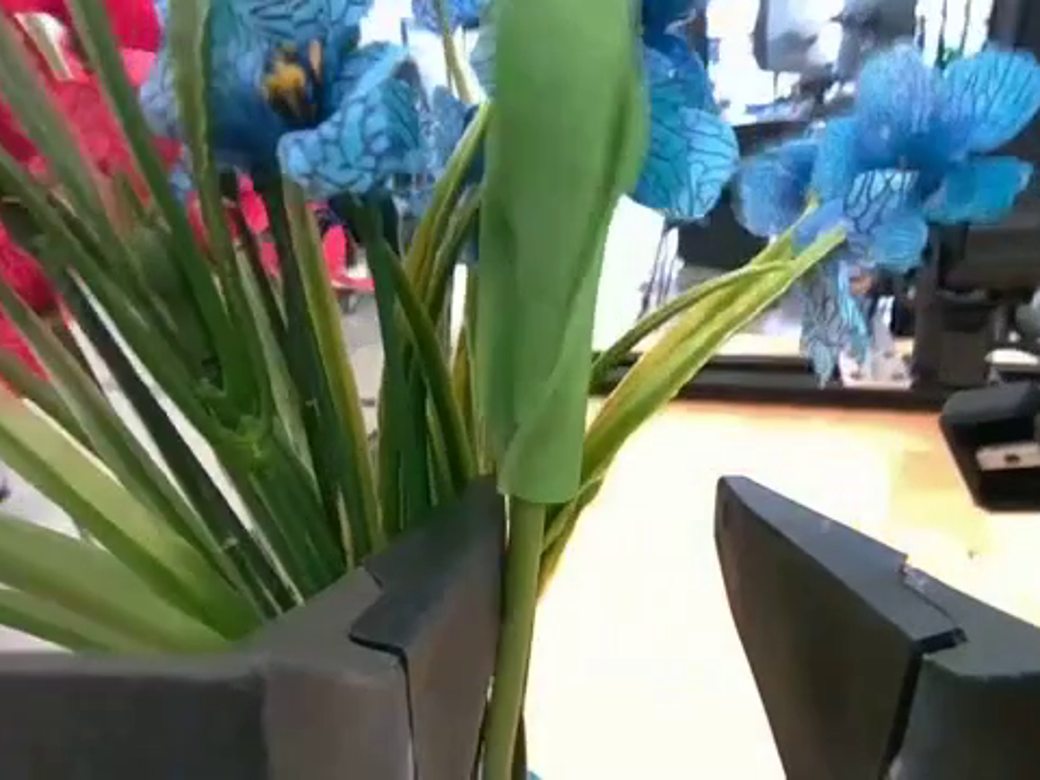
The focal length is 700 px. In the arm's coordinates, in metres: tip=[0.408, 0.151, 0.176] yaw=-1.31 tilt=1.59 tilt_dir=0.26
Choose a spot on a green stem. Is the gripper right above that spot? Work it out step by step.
Green stem: pixel (527, 512)
Where the gripper would land: below the image
Error right in the image ≈ -0.012 m
Error up in the image ≈ -0.015 m, after correcting for the viewing angle (in raw pixels, the point is above the landing spot)
Image right, in the arm's axes = (cos(yaw), sin(yaw)) = (cos(-1.31), sin(-1.31)) = (0.258, -0.966)
Image up, in the arm's axes = (-sin(yaw), cos(yaw)) = (0.966, 0.258)
Move = error right × image right + error up × image up = -0.012 × (0.258, -0.966) + (-0.015) × (0.966, 0.258) = (-0.018, 0.008) m
Goal = tip + move = (0.408, 0.151) + (-0.018, 0.008) = (0.390, 0.159) m
Distance to move = √((-0.018)² + 0.008²) = 0.01970 m
Lined up (within 0.02 m)? 0.01970 < 0.02, so yes
